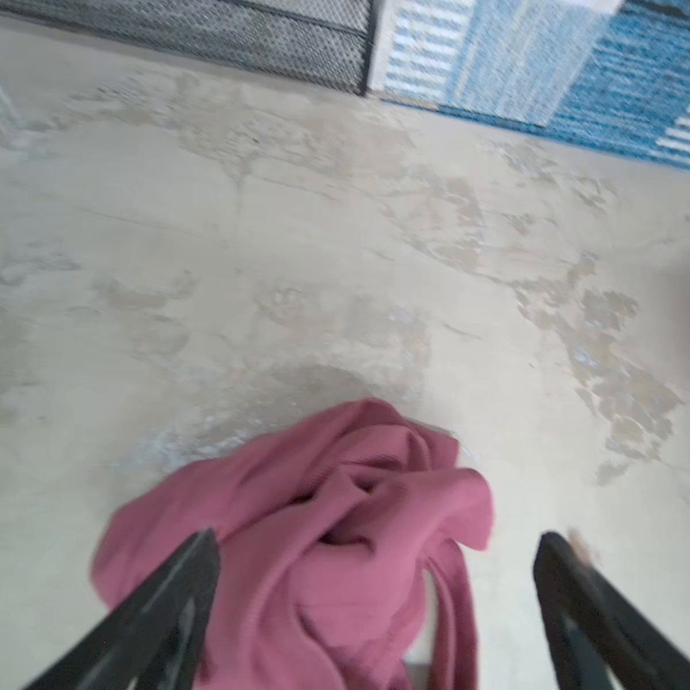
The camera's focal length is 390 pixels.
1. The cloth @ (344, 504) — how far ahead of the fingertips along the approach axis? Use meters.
0.062 meters more.
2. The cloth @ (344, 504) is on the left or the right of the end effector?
The answer is left.
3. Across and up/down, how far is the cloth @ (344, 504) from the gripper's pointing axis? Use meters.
It's 0.013 meters to the left and 0.053 meters down.
